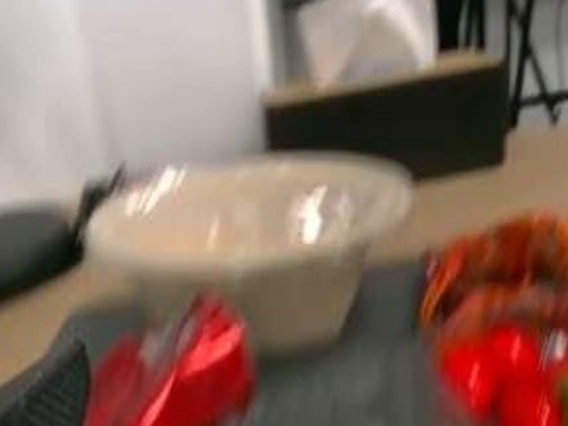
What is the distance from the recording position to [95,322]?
18.39 inches

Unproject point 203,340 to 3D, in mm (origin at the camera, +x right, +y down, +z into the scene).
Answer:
(-39, 47, 313)

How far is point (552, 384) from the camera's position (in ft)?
0.931

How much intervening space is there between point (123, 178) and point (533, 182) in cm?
40.1

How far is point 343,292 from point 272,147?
0.790 feet

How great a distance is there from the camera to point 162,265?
351 mm

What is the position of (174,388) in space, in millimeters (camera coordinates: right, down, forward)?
(-51, 61, 296)

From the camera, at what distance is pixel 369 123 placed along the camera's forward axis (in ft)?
1.950

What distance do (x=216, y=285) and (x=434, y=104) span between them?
0.326 m

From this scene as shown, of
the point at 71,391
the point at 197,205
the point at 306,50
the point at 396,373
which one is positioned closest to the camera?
the point at 71,391

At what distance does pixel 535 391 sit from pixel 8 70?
58.8 cm

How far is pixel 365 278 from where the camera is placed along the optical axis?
46.0cm

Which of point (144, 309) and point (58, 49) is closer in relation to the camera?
point (144, 309)

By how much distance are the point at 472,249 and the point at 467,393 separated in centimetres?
11.5

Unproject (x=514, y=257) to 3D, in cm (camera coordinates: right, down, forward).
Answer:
(14.4, 2.1, 39.7)

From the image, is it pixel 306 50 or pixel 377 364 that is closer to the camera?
pixel 377 364

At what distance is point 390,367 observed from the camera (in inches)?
13.62

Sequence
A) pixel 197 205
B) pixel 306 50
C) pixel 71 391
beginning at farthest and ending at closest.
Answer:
pixel 306 50
pixel 197 205
pixel 71 391

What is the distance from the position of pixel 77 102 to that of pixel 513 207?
0.443m

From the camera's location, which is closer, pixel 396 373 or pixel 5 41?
pixel 396 373

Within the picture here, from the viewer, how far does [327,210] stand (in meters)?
0.432

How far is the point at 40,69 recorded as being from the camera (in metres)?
0.679

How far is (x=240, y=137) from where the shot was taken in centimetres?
67.0
